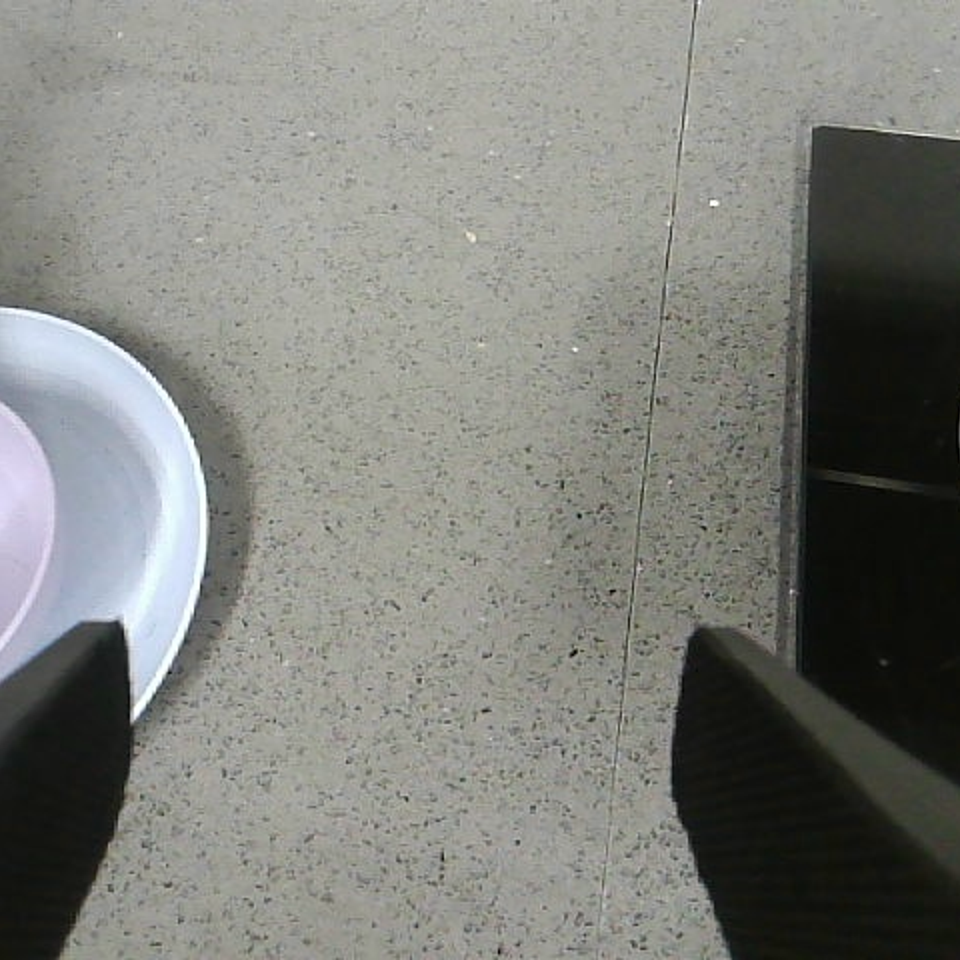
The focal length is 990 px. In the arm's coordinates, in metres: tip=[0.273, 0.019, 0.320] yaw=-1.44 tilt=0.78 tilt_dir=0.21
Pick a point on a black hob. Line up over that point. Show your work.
Black hob: at (921, 631)
Where the gripper would land: (453, 817)
Offset right in the picture ≈ 0.172 m
Offset up in the picture ≈ 0.066 m
Picture right, in the arm's axes = (cos(yaw), sin(yaw)) = (cos(-1.44), sin(-1.44)) = (0.130, -0.991)
Picture up, in the arm's axes = (-sin(yaw), cos(yaw)) = (0.991, 0.130)
Move = offset right · picture right + offset up · picture up = 0.172 · (0.130, -0.991) + 0.066 · (0.991, 0.130) = (0.088, -0.162) m
Goal = tip + move = (0.273, 0.019) + (0.088, -0.162) = (0.361, -0.143) m
Distance to move = √(0.088² + (-0.162)²) = 0.184 m
Lined up to begin with (within 0.02 m)? 0.184 ≥ 0.02, so no
